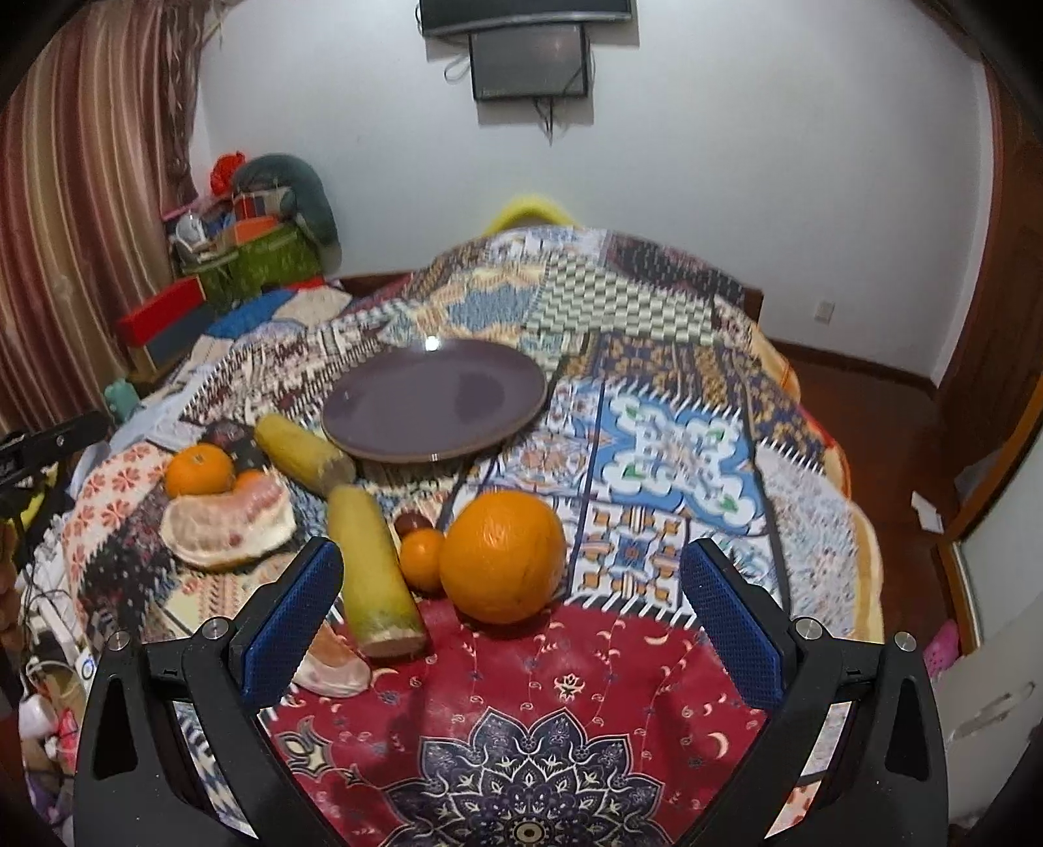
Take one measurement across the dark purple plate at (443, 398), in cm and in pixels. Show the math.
Physical size ≈ 19.2 cm
Edges: (322, 420), (544, 377)
Apparent size = √((544 − 322)² + (420 − 377)²) = 226 px
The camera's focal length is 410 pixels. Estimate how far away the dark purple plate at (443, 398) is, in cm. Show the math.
Depth = focal length × physical size ÷ apparent size = 410 × 19.2 ÷ 226 = 34.8 cm
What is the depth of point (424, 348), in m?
0.404
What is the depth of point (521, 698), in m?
0.152
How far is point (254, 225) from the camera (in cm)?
123.2
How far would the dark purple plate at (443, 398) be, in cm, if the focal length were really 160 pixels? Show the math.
Depth = focal length × physical size ÷ apparent size = 160 × 19.2 ÷ 226 = 13.6 cm
